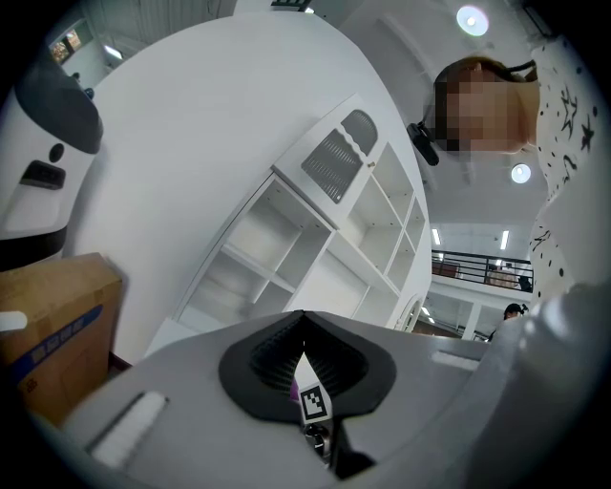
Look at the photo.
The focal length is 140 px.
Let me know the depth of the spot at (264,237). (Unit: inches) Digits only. 24.0
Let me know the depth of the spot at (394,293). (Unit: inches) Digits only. 29.9
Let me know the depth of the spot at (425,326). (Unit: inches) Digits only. 199.7
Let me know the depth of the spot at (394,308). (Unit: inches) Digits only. 30.0
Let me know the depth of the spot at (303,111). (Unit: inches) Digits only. 24.7
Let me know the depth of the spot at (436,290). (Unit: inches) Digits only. 119.7
